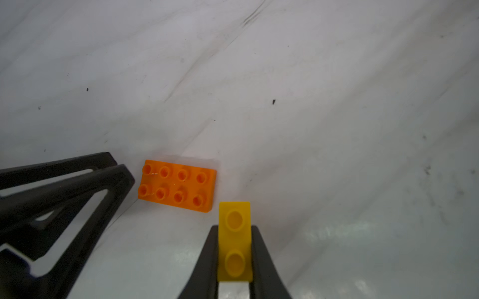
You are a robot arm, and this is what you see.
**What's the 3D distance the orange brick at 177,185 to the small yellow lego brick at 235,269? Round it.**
8 centimeters

